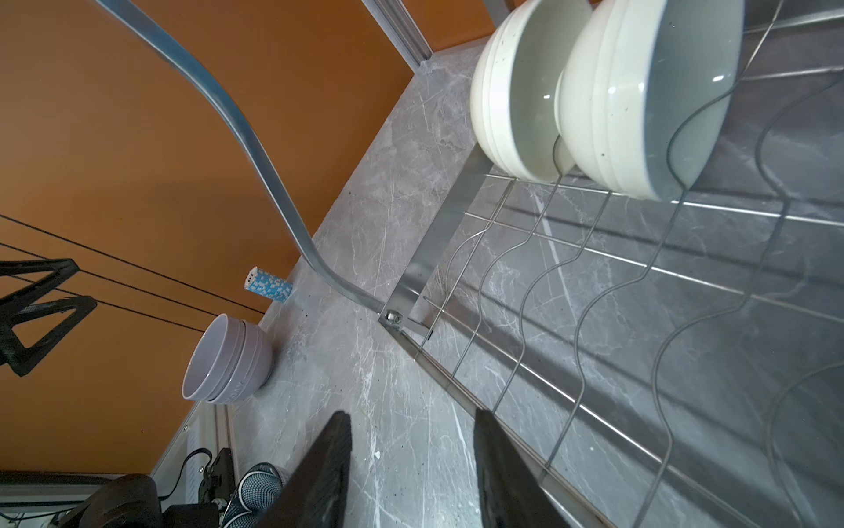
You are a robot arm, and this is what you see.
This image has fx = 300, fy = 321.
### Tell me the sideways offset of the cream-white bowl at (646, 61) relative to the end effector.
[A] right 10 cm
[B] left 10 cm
[A]

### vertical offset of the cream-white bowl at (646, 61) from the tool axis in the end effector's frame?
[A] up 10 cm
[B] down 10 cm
[A]

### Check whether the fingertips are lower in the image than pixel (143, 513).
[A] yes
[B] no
[B]

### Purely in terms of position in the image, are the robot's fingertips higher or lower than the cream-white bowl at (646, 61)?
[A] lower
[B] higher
[A]

